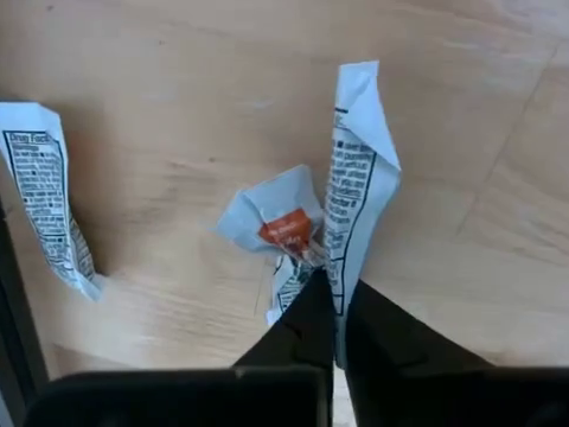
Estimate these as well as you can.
Looking at pixel (139, 202) and the long white printed packet seen at (362, 178), what sits nearer the lens is the long white printed packet seen at (362, 178).
Looking at pixel (419, 46) and the small orange-marked packet seen at (298, 250), what sits nearer the lens is pixel (419, 46).
The estimated depth of pixel (398, 104) from the camera is 8 cm.
Looking through the camera, pixel (16, 106) is about 9 cm away.
The distance from the camera to pixel (80, 121) is 10 cm.
The camera sees pixel (162, 164) at a depth of 10 cm.
The distance separating the small orange-marked packet seen at (298, 250) and the long white printed packet seen at (362, 178) is roughly 3 cm.
A string stretched from pixel (398, 104) to pixel (139, 202) would measure 7 cm.
